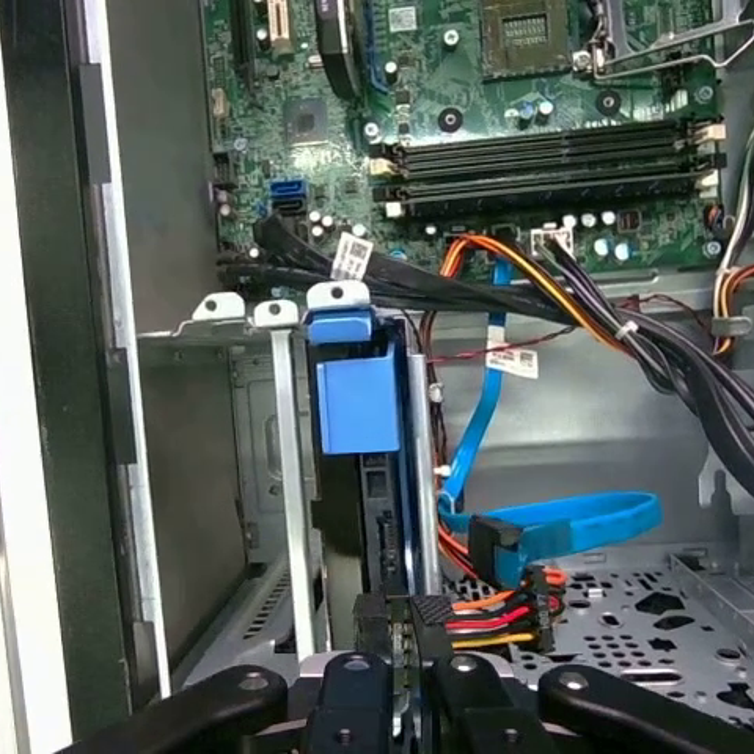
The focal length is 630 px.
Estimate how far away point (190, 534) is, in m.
0.25
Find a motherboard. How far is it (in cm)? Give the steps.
Pixel: (399, 124)
Edge pixels: (214, 136), (723, 136)
Size in the image = 723 - 214 = 509 px
Real size ≈ 23.9 cm
Distance from the camera = focal length × real size / size in the image = 630 × 23.9 / 509 = 29.6 cm
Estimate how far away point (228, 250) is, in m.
0.31
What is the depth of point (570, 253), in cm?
27.4
